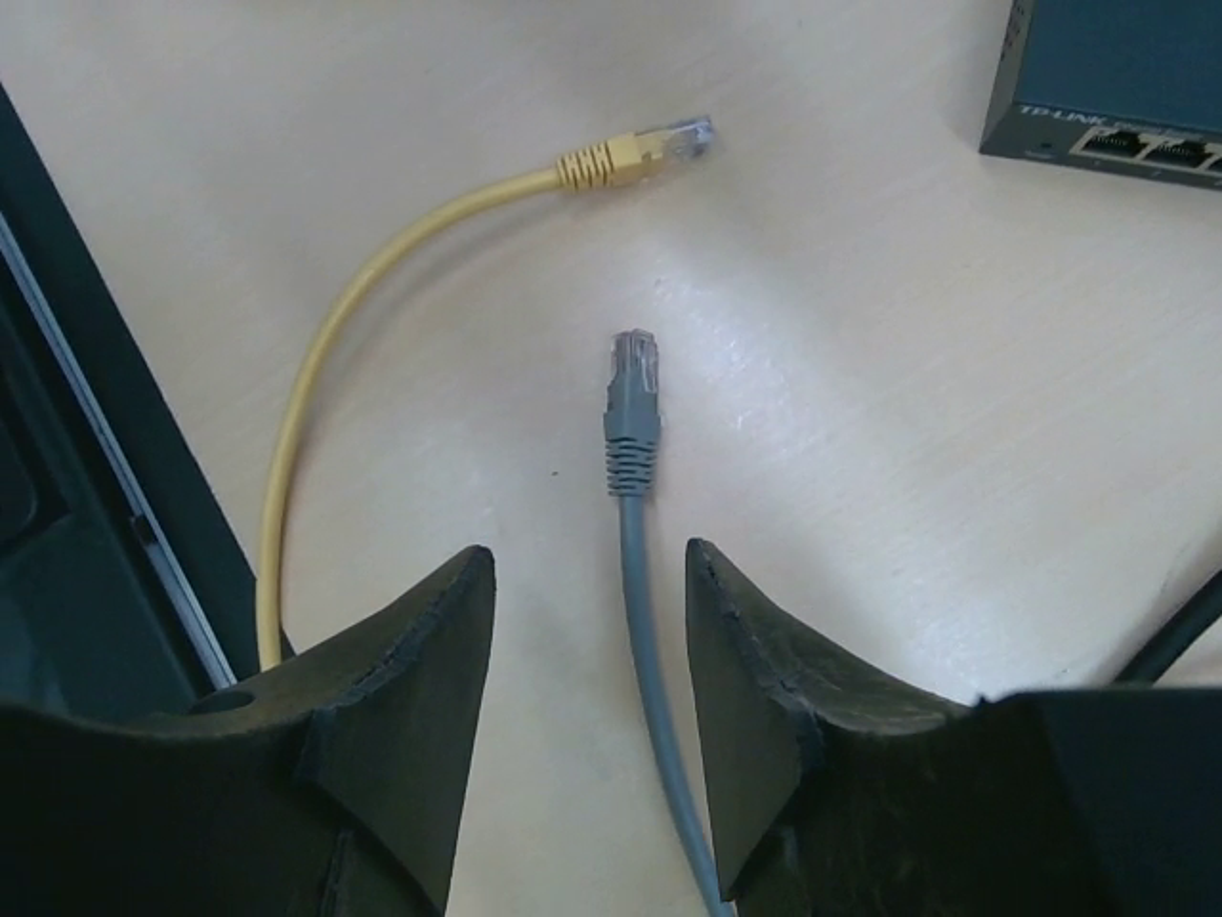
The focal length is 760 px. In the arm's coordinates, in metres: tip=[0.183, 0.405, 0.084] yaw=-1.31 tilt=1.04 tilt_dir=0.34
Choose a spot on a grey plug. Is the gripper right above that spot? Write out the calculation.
Grey plug: pixel (632, 392)
Spot straight below the gripper: (617, 568)
Offset right in the image ≈ 0.006 m
Offset up in the image ≈ 0.045 m
Image right, in the arm's axes = (cos(yaw), sin(yaw)) = (cos(-1.31), sin(-1.31)) = (0.258, -0.966)
Image up, in the arm's axes = (-sin(yaw), cos(yaw)) = (0.966, 0.258)
Move = offset right × image right + offset up × image up = 0.006 × (0.258, -0.966) + 0.045 × (0.966, 0.258) = (0.045, 0.006) m
Target = tip + move = (0.183, 0.405) + (0.045, 0.006) = (0.228, 0.411) m
Length of the move = √(0.045² + 0.006²) = 0.045 m
Lined up (within 0.02 m)? 0.045 ≥ 0.02, so no
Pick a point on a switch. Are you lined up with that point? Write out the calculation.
Switch: pixel (1127, 77)
Spot straight below the gripper: (617, 568)
Offset right in the image ≈ 0.121 m
Offset up in the image ≈ 0.108 m
Image right, in the arm's axes = (cos(yaw), sin(yaw)) = (cos(-1.31), sin(-1.31)) = (0.258, -0.966)
Image up, in the arm's axes = (-sin(yaw), cos(yaw)) = (0.966, 0.258)
Move = offset right × image right + offset up × image up = 0.121 × (0.258, -0.966) + 0.108 × (0.966, 0.258) = (0.136, -0.089) m
Target = tip + move = (0.183, 0.405) + (0.136, -0.089) = (0.319, 0.316) m
Length of the move = √(0.136² + (-0.089)²) = 0.163 m
Lined up (within 0.02 m)? 0.163 ≥ 0.02, so no
